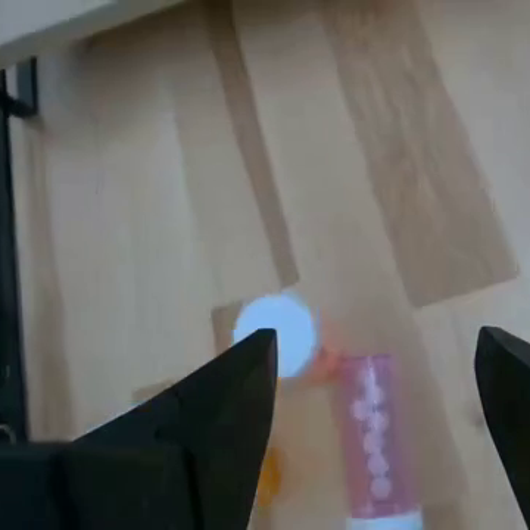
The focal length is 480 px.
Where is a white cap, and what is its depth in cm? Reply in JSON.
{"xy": [277, 311], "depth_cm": 14.6}
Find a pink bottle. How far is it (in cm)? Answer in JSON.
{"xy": [382, 498], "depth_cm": 18.1}
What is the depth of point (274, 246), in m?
0.22
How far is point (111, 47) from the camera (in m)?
0.27
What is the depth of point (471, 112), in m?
0.22
